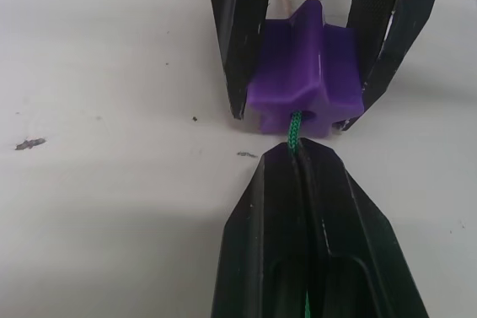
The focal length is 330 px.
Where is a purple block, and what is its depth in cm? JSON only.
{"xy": [307, 73], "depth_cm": 8.3}
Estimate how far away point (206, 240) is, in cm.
8.3
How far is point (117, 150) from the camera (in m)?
0.09
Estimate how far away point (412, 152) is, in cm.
10.5
